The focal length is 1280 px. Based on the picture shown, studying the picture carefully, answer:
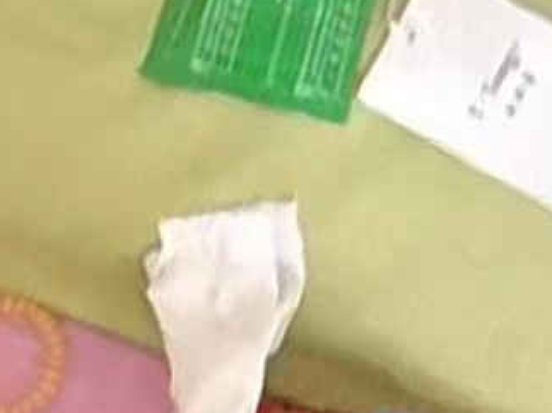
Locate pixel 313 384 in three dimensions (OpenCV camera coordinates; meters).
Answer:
(0.016, 0.074, 0.534)

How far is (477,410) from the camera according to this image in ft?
1.62

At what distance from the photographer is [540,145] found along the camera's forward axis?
0.50 m

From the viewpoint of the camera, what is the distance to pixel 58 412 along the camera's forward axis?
0.53 meters

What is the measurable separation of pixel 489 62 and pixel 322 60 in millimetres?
66

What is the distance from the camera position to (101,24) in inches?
20.77

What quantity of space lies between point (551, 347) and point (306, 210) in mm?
109

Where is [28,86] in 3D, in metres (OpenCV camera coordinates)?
(-0.103, -0.050, 0.529)

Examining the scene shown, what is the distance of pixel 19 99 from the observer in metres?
0.53

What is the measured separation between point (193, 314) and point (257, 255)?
3.4cm

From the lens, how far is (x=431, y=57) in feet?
1.65

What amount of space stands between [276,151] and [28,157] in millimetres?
107

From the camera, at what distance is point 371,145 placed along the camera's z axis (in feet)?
1.65

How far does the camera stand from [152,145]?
20.34 inches

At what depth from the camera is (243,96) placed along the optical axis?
50.6cm

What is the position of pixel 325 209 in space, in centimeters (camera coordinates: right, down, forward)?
(1.9, 0.1, 50.0)

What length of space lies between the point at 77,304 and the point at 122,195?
51 mm

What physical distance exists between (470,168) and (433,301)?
0.177ft
